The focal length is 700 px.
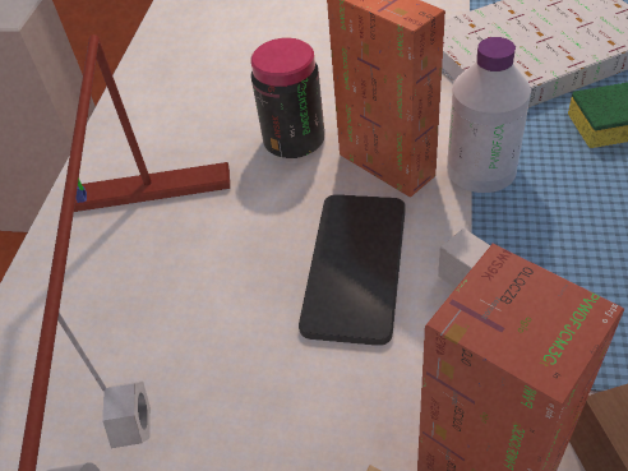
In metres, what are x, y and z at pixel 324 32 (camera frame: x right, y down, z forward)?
(0.013, -0.248, 0.855)

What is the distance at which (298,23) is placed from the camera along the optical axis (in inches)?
34.39

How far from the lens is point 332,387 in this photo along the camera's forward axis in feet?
1.77

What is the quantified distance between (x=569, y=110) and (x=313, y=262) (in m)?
0.31

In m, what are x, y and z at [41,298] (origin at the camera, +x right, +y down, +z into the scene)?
(-0.242, 0.055, 0.622)

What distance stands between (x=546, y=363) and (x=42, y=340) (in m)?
0.25

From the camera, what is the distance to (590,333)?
12.91 inches

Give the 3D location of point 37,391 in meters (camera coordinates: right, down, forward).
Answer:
(-0.138, 0.078, 0.351)

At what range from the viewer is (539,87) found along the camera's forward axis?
0.71 m

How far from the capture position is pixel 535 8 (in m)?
0.80

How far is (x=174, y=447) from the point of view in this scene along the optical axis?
519 mm

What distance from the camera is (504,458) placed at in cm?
37.5

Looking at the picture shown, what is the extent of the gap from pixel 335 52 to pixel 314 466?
0.34m

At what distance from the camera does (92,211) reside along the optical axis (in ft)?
2.26

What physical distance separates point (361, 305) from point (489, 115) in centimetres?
19.1

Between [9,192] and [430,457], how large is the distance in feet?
5.18

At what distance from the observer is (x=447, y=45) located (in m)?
0.77

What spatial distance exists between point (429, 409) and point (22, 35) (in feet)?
4.18
